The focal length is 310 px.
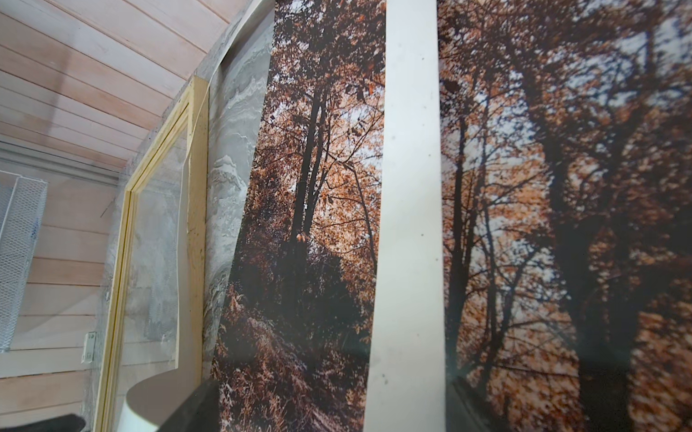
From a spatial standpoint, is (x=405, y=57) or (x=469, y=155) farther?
(x=405, y=57)

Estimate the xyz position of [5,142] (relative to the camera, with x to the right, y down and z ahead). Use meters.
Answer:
(-0.763, -0.156, 0.645)

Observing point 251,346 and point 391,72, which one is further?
point 251,346

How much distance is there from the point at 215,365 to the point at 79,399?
2.366ft

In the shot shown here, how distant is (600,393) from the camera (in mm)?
98

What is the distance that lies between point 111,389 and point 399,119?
0.58 meters

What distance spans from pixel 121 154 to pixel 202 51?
1.405ft

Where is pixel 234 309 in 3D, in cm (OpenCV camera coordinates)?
(-9.4, 7.3, 24.9)

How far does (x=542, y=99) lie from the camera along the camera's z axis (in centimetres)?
12.5

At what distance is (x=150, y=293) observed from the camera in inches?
16.46

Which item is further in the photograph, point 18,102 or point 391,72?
point 18,102

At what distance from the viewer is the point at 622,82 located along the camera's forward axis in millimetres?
109

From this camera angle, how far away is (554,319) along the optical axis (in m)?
0.11

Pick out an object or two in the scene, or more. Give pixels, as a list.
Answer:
- white mat [411,190]

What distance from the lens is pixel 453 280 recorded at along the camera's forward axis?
0.441ft

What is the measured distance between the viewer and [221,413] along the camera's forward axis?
9.28 inches

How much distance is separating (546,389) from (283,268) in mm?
160

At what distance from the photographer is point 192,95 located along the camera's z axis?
386 millimetres
